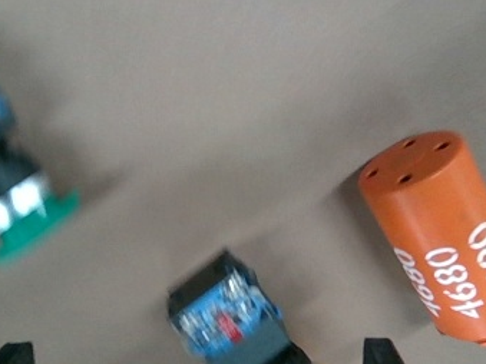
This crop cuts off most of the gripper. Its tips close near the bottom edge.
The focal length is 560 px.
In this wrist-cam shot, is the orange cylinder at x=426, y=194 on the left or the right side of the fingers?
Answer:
right
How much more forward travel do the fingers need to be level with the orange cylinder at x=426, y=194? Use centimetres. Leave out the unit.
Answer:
4.5
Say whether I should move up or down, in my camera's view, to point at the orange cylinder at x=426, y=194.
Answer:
up
